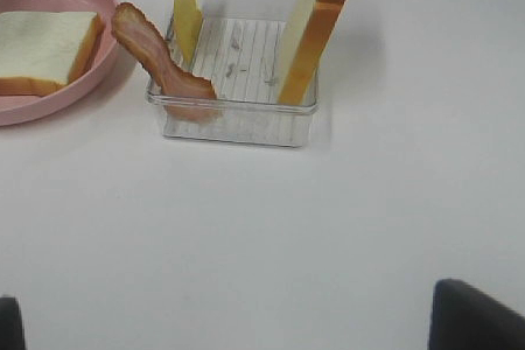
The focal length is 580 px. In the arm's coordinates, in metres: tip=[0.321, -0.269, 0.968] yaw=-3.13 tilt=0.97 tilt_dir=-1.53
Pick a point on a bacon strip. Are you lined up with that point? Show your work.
Bacon strip: at (137, 34)
Spot straight below the gripper: below the image
Error right in the image ≈ -0.062 m
Error up in the image ≈ 0.296 m
Image right, in the arm's axes = (cos(yaw), sin(yaw)) = (cos(-3.13), sin(-3.13)) = (-1.000, -0.012)
Image up, in the arm's axes = (-sin(yaw), cos(yaw)) = (0.012, -1.000)
Move = error right × image right + error up × image up = -0.062 × (-1.000, -0.012) + 0.296 × (0.012, -1.000) = (0.066, -0.295) m
Target = tip + move = (0.321, -0.269) + (0.066, -0.295) = (0.387, -0.564) m
Distance to move = √(0.066² + (-0.295)²) = 0.302 m
Lined up (within 0.02 m)? 0.302 ≥ 0.02, so no
